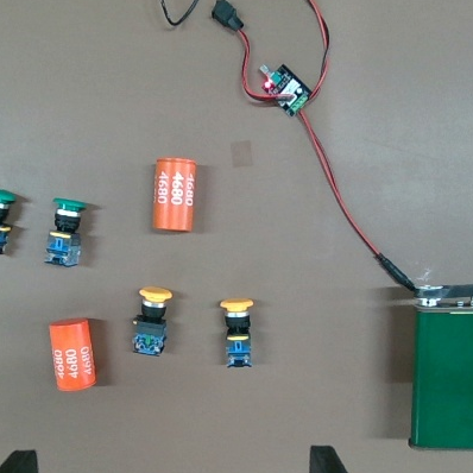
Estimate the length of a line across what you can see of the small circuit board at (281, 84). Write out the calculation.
Physical size ~ 6.8 cm
Edge pixels: (262, 65), (303, 106)
Size in pixels = sqrt((303 - 262)**2 + (106 - 65)**2) = 58 px
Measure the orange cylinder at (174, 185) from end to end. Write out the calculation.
Physical size ~ 7.9 cm
Edge pixels: (172, 229), (176, 158)
Size in pixels = sqrt((176 - 172)**2 + (229 - 158)**2) = 71 px
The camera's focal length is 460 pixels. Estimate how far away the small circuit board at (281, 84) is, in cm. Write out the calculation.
Distance from the camera = focal length * physical size / size in pixels = 460 * 6.8 / 58 = 53.9 cm
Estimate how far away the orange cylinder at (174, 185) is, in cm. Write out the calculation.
Distance from the camera = focal length * physical size / size in pixels = 460 * 7.9 / 71 = 51.2 cm
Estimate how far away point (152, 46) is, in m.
0.535
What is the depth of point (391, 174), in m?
0.532
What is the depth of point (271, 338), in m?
0.566
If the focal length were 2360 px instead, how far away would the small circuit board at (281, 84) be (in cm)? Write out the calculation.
Distance from the camera = focal length * physical size / size in pixels = 2360 * 6.8 / 58 = 276.7 cm
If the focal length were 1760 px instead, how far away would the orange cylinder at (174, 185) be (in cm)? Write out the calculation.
Distance from the camera = focal length * physical size / size in pixels = 1760 * 7.9 / 71 = 195.8 cm
